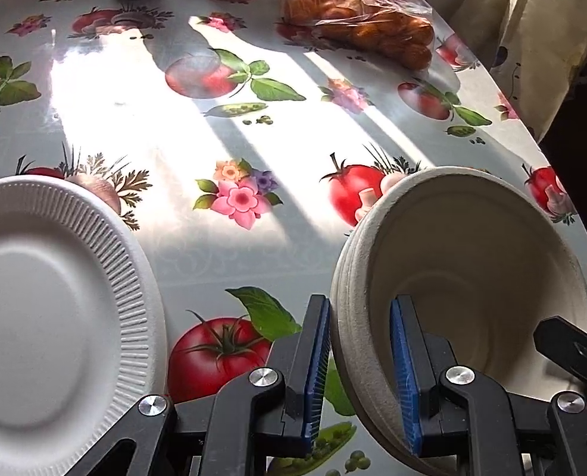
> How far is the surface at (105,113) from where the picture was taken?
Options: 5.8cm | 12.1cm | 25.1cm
25.1cm
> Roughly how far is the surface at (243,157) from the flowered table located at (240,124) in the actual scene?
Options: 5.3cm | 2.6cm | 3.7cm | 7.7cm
3.7cm
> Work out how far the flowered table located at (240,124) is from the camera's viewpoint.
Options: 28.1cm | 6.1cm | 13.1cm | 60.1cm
28.1cm
